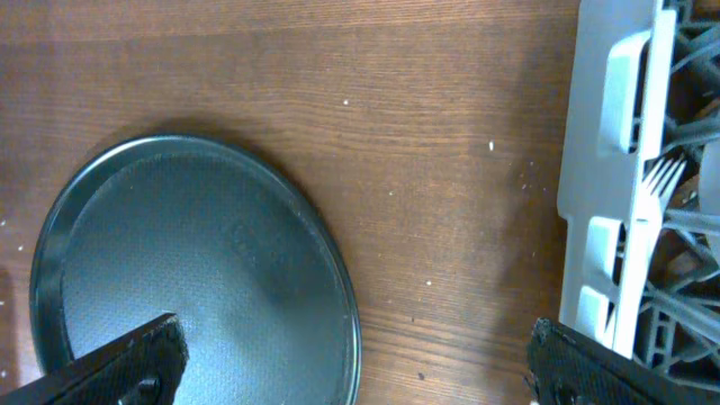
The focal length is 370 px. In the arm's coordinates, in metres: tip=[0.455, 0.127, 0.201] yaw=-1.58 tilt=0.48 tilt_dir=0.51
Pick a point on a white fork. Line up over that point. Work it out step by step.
White fork: pixel (646, 235)
Where the gripper would land: (422, 240)
Offset right in the picture ≈ 0.110 m
Offset up in the picture ≈ 0.018 m
Picture right, in the arm's axes = (cos(yaw), sin(yaw)) = (cos(-1.58), sin(-1.58)) = (-0.009, -1.000)
Picture up, in the arm's axes = (-sin(yaw), cos(yaw)) = (1.000, -0.009)
Move = offset right * picture right + offset up * picture up = 0.110 * (-0.009, -1.000) + 0.018 * (1.000, -0.009) = (0.017, -0.110) m
Goal = tip + move = (0.455, 0.127) + (0.017, -0.110) = (0.472, 0.017) m
Distance to move = sqrt(0.017^2 + (-0.110)^2) = 0.111 m
Already lined up (within 0.02 m)? 0.111 >= 0.02, so no
